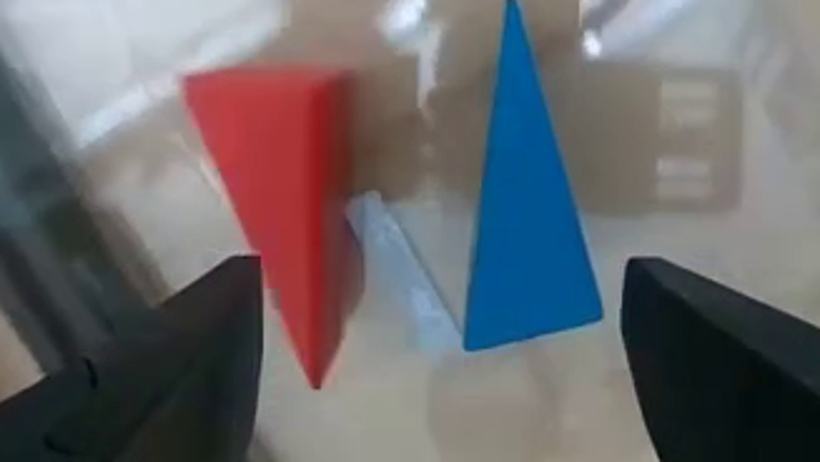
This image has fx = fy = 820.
Which direction, as seen by the camera, would carry the red block at (269, 111) away from the blue block at (530, 287) rather than toward it: left or right?
Answer: left
Compared with the blue block at (530, 287), which side edge of the frame is the red block at (269, 111) closer to, left or right?
Answer: left
To crop the blue block at (530, 287) out of the photo while keeping the red block at (269, 111), which edge should you trim from: top or bottom?
Answer: bottom
